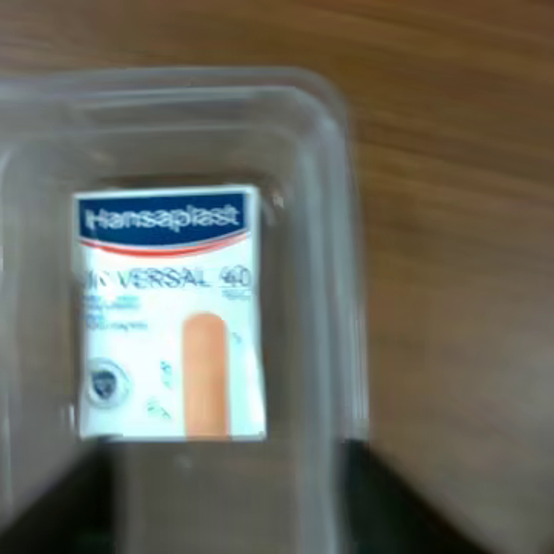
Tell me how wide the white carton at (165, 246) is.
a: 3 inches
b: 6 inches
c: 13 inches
a
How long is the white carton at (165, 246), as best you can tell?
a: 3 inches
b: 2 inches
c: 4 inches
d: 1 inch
c
